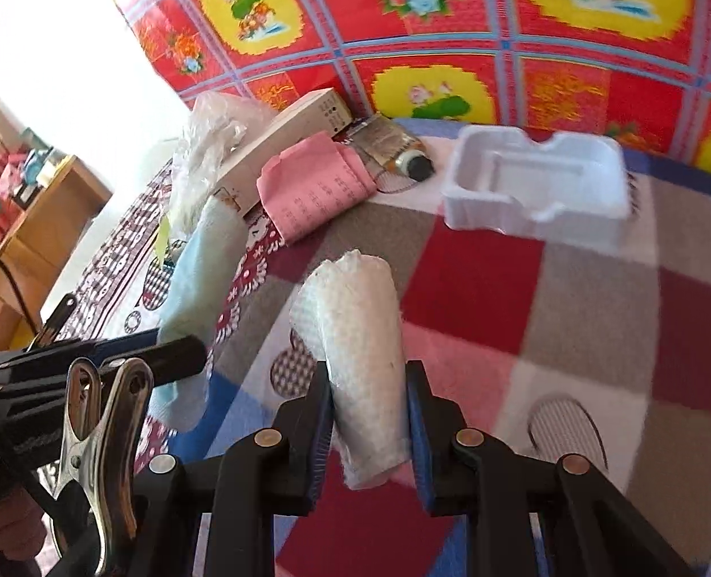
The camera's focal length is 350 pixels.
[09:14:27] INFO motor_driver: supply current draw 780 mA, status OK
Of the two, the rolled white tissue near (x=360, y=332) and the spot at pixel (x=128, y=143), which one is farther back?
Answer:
The spot at pixel (x=128, y=143)
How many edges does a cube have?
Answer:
12 edges
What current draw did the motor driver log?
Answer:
780 mA
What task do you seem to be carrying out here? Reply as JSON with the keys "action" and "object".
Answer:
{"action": "gripping", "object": "rolled white cloth or tissue"}
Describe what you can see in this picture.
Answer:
Black gripper jaws hold a rolled white cloth or tissue above a checked fabric, with a pink folded item, a box, a clear plastic bag and a white plastic tray lying further back.
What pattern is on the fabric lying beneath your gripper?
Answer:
Large coloured checks with heart shapes
